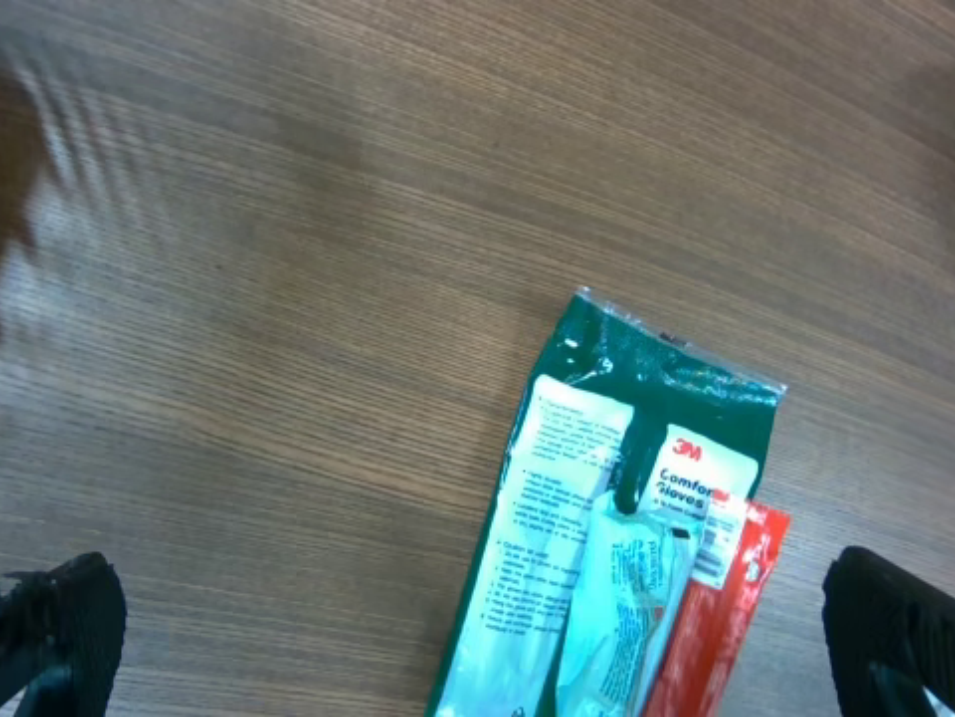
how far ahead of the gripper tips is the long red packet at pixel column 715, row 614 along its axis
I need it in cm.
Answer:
15.4 cm.
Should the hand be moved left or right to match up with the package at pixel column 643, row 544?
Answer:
Right.
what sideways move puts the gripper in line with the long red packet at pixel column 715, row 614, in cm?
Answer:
Right 10.8 cm.
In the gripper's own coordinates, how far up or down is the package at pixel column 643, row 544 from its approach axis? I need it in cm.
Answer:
Down 13.2 cm.
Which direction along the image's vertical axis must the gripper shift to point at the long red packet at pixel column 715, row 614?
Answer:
Down.
